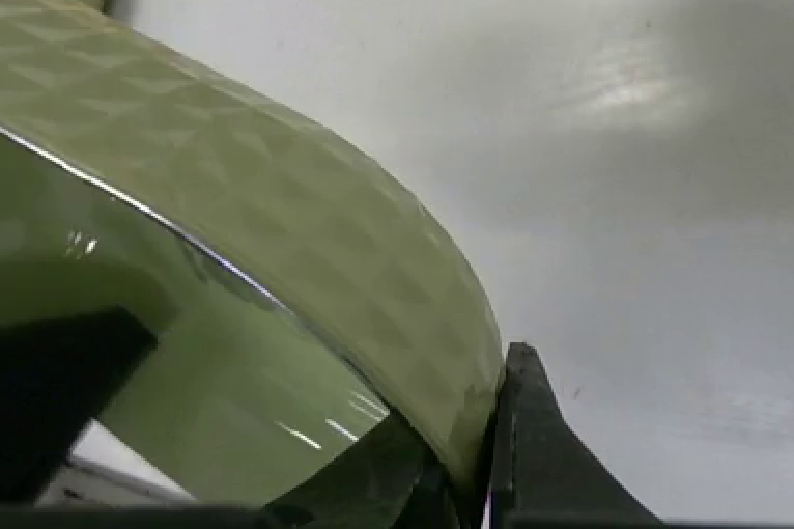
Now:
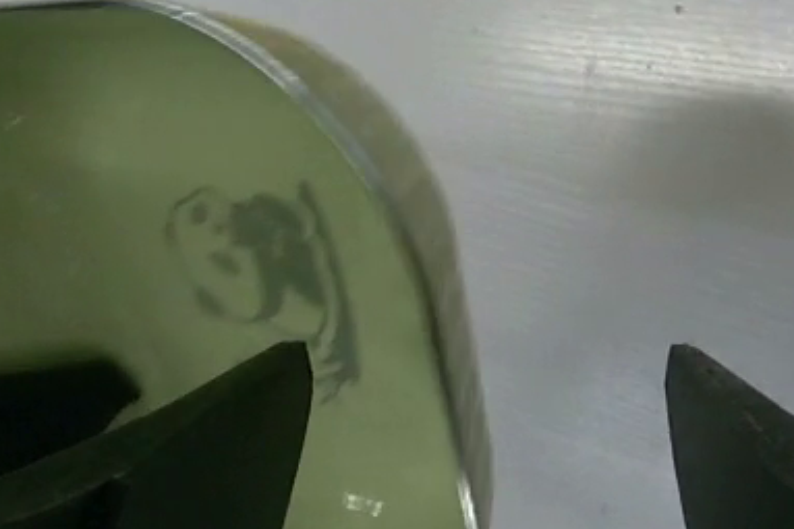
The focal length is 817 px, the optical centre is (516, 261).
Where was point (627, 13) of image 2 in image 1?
out of view
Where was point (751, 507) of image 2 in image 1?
on the gripper
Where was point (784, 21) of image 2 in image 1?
out of view
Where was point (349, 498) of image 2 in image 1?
moved
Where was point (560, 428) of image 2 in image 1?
hidden
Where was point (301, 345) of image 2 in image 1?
on the gripper
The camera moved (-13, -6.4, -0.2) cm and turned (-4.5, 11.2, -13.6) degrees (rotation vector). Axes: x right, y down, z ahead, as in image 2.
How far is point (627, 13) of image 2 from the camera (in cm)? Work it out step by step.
In image 1: out of view, so can't triangulate
Depth ≈ 30.3 cm
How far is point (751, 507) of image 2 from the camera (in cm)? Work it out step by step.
In image 1: it moves with the camera, so can't triangulate
Depth ≈ 9.4 cm
